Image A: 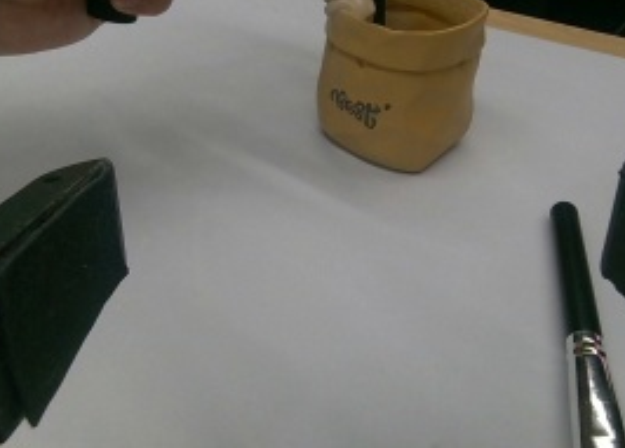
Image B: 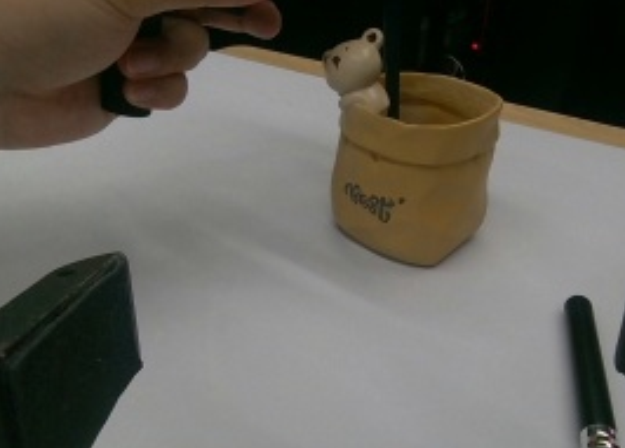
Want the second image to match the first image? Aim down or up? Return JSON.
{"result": "down"}
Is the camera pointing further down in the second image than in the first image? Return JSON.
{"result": "no"}
